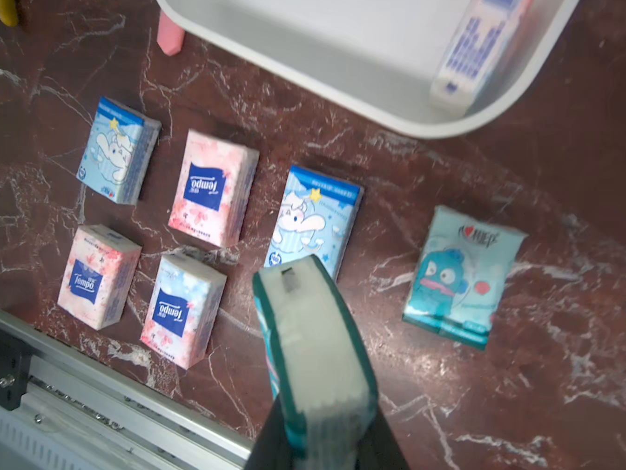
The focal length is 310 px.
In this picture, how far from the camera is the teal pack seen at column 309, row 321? That's 8.4cm.
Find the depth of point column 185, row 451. Around 30.2cm.
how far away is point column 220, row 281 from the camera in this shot Roughly 26.7cm.
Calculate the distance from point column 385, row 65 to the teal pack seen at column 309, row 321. Close to 19.7cm.
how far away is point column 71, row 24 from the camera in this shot The depth is 31.2cm.
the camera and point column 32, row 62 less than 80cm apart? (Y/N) Y
